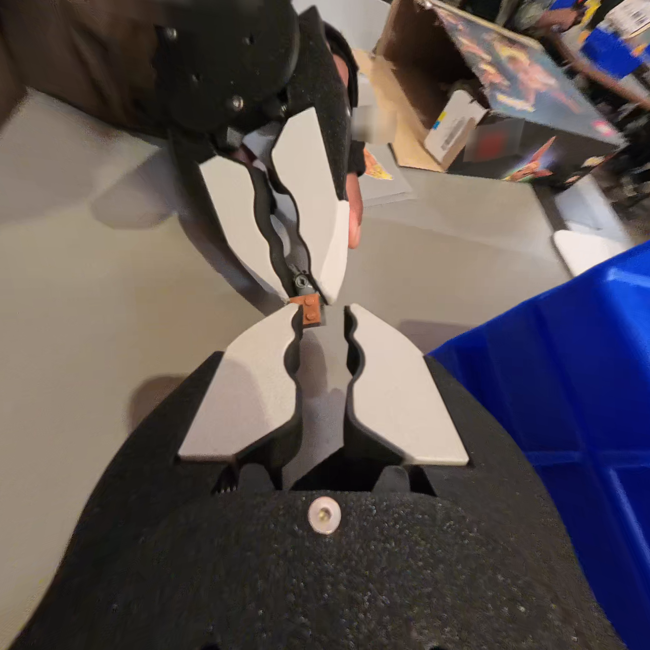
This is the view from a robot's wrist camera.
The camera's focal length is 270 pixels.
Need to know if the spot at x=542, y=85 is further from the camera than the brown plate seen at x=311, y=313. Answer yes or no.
Yes
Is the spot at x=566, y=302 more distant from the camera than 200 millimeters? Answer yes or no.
No
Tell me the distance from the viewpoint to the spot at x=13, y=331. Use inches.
~5.6 inches
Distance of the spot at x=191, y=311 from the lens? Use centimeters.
~17.7 centimeters
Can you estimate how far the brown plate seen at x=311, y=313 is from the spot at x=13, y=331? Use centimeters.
~15.7 centimeters
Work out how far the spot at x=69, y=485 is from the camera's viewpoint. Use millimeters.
~125 millimeters
